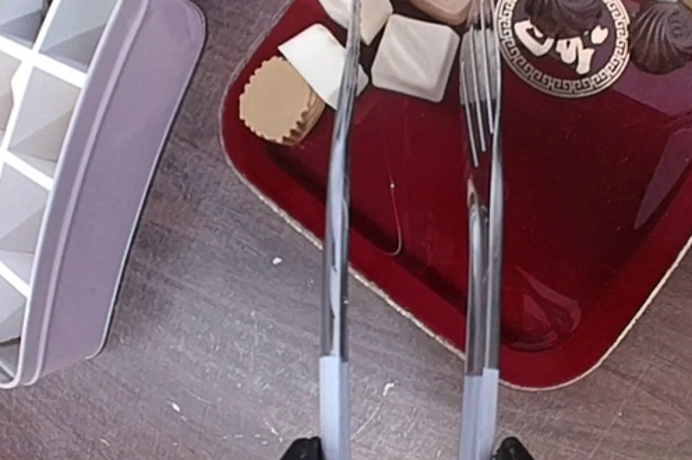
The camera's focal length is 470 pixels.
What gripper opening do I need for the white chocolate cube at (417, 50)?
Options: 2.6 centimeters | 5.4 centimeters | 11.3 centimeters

2.6 centimeters

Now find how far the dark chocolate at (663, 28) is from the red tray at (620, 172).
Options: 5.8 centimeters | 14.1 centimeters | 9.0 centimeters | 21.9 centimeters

5.8 centimeters

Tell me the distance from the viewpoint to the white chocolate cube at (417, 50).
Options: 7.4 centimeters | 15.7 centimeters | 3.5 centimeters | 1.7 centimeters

15.7 centimeters

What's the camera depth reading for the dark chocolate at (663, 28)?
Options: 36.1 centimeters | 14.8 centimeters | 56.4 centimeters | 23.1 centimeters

14.8 centimeters

